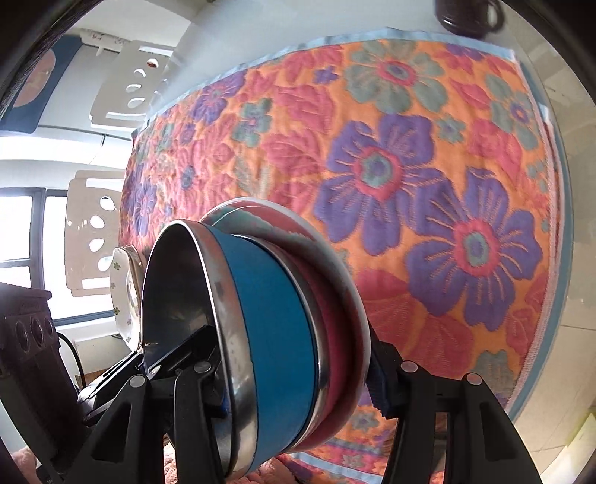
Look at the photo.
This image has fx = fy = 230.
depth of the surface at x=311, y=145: 19.0 centimetres
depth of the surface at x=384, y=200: 16.3 centimetres
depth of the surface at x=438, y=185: 14.2 centimetres
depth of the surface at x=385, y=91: 15.1 centimetres
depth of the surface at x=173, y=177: 29.9 centimetres
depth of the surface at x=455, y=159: 13.2 centimetres
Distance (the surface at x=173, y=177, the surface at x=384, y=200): 30.5 centimetres
